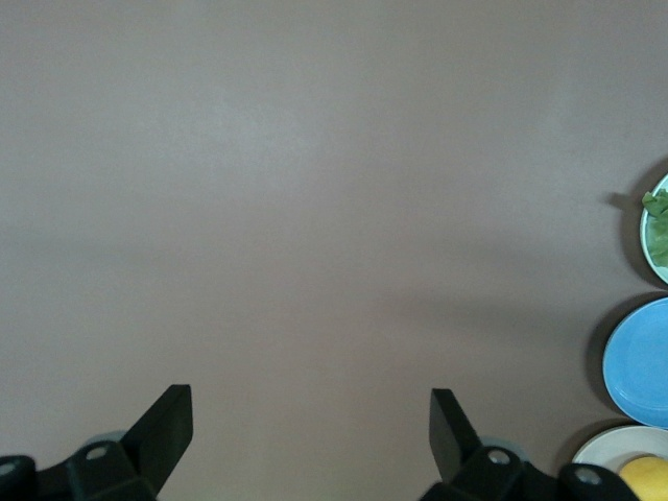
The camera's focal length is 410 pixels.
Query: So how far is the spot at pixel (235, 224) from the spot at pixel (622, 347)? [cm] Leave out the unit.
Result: 58.5
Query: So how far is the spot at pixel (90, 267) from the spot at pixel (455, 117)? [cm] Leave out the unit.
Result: 59.2
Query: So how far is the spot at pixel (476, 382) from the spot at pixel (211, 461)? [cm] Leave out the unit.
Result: 45.2
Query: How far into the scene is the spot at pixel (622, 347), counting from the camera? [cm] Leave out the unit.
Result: 57.1
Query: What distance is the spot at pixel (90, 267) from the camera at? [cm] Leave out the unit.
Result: 62.9
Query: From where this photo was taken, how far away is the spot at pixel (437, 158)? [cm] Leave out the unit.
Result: 56.1
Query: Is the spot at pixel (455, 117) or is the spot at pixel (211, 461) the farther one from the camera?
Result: spot at pixel (211, 461)
